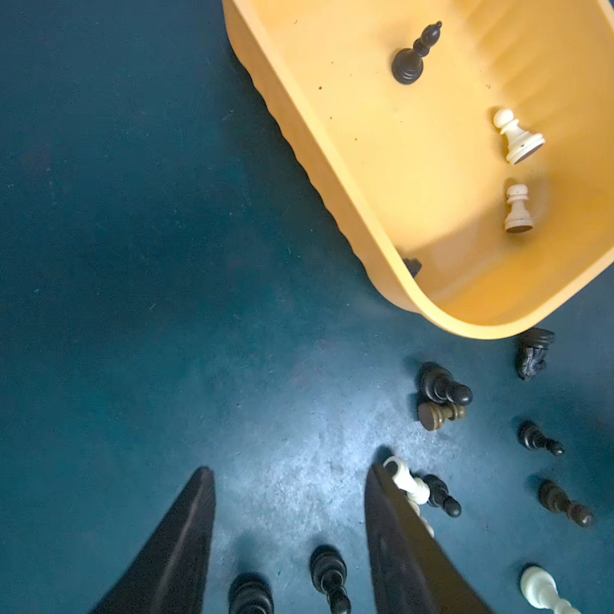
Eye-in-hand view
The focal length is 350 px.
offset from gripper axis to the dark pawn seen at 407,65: 7.2 centimetres right, 11.2 centimetres up
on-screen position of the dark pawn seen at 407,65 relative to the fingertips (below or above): above
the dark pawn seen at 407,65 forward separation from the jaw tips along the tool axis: 18.4 centimetres
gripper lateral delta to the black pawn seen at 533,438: 15.6 centimetres right
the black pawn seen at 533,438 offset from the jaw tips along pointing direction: 9.5 centimetres
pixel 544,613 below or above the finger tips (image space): below
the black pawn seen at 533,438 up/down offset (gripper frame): 8.5 centimetres down
